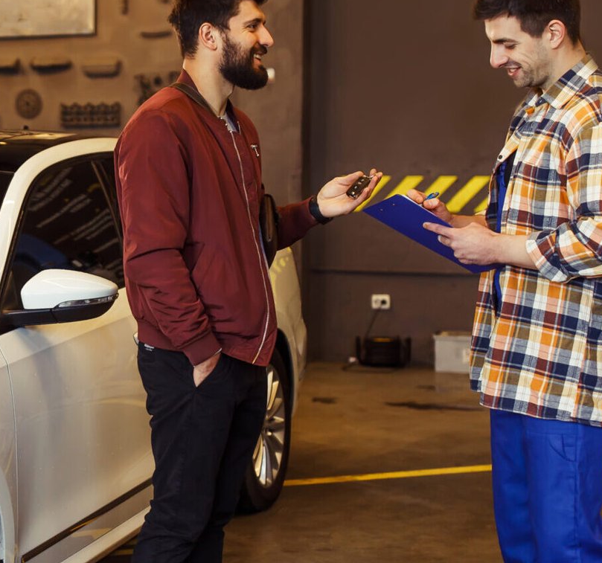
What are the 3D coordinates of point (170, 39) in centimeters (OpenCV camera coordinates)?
(-94, -176, 968)

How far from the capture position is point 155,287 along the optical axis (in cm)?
295

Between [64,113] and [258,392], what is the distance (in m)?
7.07

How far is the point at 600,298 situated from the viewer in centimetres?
300

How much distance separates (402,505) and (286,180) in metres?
4.22

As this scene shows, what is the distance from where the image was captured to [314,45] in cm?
946

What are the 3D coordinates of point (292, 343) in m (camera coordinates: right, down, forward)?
(-0.03, 0.25, 5.32)

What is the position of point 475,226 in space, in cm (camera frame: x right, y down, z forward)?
(39, -12, 299)

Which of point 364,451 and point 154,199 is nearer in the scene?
point 154,199

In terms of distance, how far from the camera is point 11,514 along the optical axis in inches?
128

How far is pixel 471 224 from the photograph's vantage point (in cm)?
301

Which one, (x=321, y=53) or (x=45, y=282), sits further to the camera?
(x=321, y=53)

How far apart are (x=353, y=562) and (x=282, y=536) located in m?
0.39

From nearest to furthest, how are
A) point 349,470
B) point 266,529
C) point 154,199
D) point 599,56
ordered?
1. point 154,199
2. point 266,529
3. point 349,470
4. point 599,56

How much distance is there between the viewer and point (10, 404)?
323cm

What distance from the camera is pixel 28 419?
333 cm

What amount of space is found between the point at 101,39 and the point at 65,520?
22.4 ft

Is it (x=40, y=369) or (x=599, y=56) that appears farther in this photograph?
(x=599, y=56)

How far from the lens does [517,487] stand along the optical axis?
3.24 metres

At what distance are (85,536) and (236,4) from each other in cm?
156

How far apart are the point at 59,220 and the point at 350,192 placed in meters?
1.00

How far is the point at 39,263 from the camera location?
3.66m

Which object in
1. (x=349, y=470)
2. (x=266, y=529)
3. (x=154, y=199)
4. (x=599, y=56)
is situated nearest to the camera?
(x=154, y=199)
